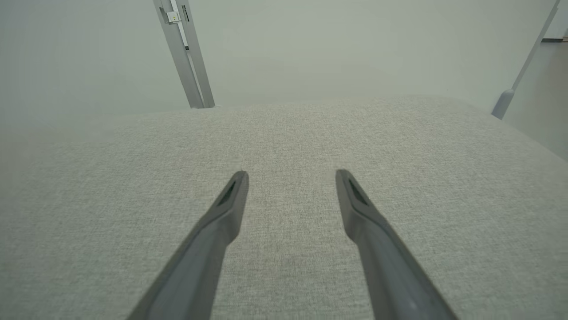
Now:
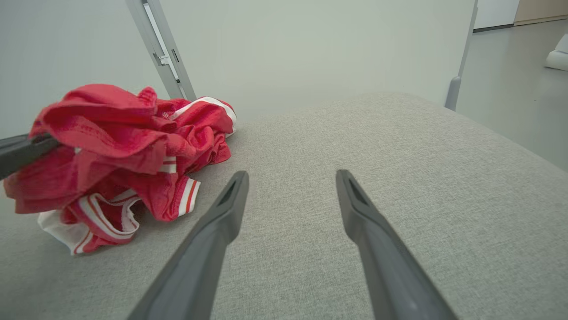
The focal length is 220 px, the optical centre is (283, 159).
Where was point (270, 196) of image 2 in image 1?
[280, 245]
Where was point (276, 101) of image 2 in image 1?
[296, 86]
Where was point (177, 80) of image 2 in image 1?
[186, 46]
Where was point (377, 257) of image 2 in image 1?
on the gripper
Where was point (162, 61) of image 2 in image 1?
[170, 18]
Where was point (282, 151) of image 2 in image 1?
[304, 165]
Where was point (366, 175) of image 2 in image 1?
[436, 234]
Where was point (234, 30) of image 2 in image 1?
out of view
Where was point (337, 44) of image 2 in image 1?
[382, 29]
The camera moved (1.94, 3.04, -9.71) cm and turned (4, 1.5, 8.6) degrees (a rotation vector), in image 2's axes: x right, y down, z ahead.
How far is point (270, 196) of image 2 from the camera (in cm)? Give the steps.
Same point in image 1: (280, 245)
Lens distortion: small
Without the rotation = (280, 245) rotated by (-4, -1.5, -8.6) degrees = (289, 263)
Parallax in y = 263 - 196 = 67 px
Pixels from centre = 263 - 159 = 104 px
Depth = (focal length * move down - pixels from centre * move ahead) / parallax = (220 * 3.04 - 104 * (-9.71)) / 67 = (668.8 - (-1009.84)) / 67 = 1678.64 / 67 = 25.1 cm
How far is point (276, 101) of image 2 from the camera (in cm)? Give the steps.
Same point in image 1: (296, 86)
Lens distortion: small
Without the rotation = (296, 86) rotated by (-4, -1.5, -8.6) degrees = (280, 102)
Parallax in x = 280 - 276 = 4 px, too small to triangulate
Depth by eye ≈ 75.5 cm
